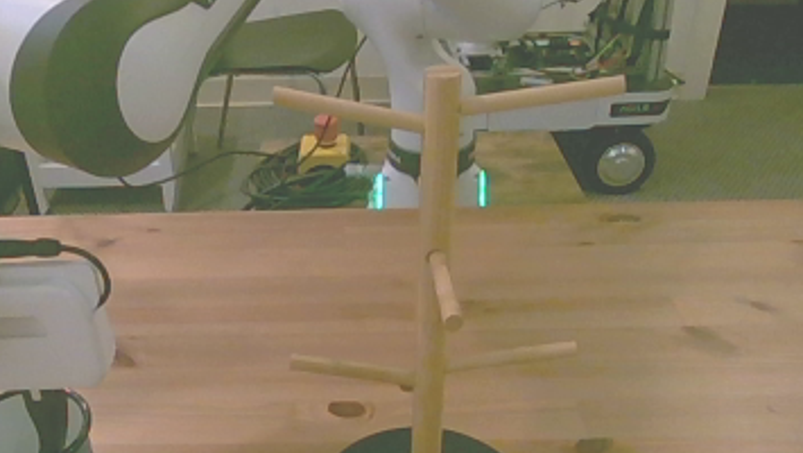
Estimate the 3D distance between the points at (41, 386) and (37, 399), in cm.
1.2
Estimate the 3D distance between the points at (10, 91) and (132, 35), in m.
0.073
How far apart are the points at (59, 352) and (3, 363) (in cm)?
3.7
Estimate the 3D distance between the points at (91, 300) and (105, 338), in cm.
2.8
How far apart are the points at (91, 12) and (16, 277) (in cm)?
15.8
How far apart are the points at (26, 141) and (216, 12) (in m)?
0.133
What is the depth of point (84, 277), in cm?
51.0
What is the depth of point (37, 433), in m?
0.562
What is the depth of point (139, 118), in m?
0.456
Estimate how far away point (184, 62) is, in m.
0.479
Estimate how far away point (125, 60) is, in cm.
44.3
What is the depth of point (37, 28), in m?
0.450
